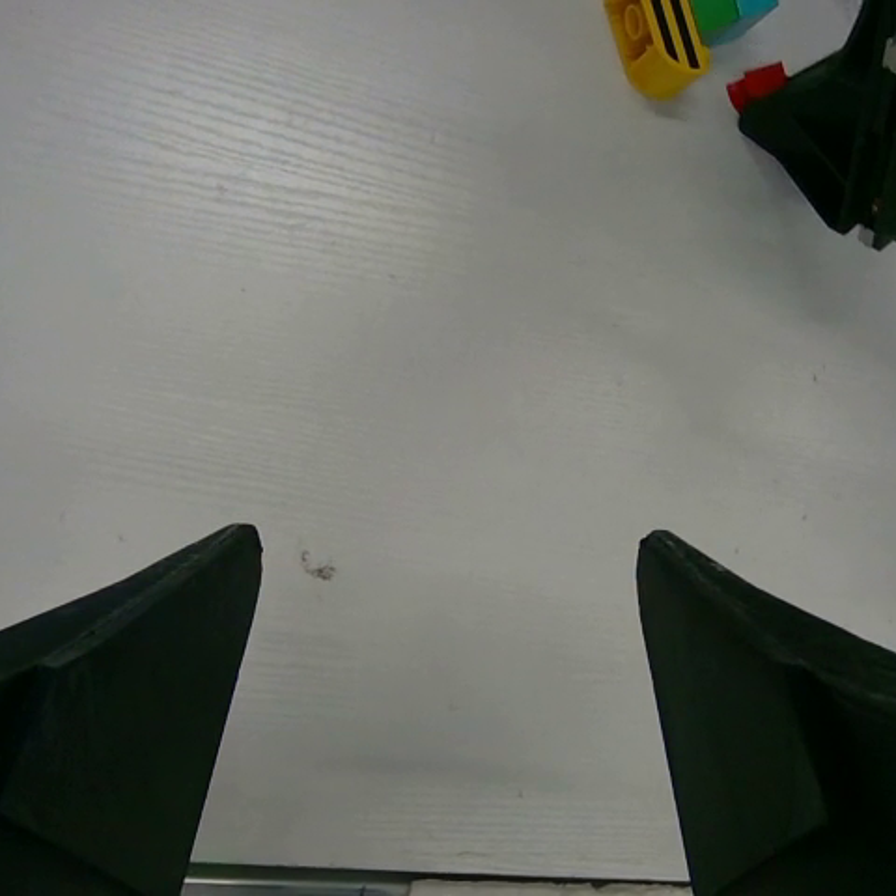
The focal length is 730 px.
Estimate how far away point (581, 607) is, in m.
0.341
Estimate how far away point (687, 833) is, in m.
0.113
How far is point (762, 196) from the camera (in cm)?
33.7
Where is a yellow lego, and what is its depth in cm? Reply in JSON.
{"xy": [654, 36], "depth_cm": 28.9}
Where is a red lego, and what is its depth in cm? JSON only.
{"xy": [755, 86], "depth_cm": 31.2}
